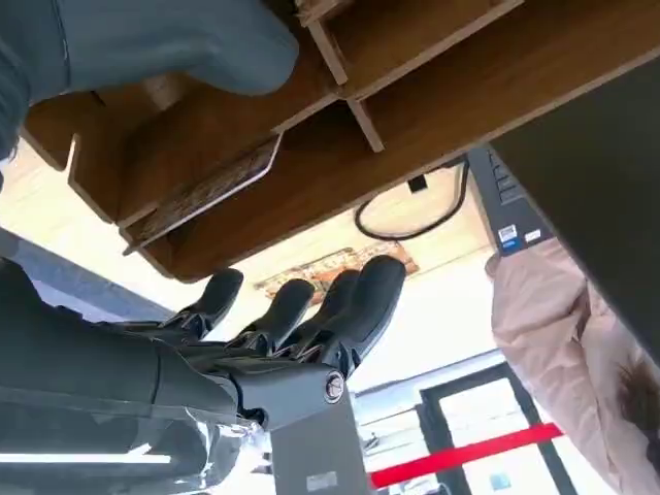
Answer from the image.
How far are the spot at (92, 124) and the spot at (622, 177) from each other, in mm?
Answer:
199mm
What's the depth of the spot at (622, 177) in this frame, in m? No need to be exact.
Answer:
0.16m
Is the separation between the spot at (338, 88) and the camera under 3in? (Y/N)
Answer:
N
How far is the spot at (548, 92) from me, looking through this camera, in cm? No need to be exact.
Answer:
14cm
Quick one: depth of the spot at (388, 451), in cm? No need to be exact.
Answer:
337cm
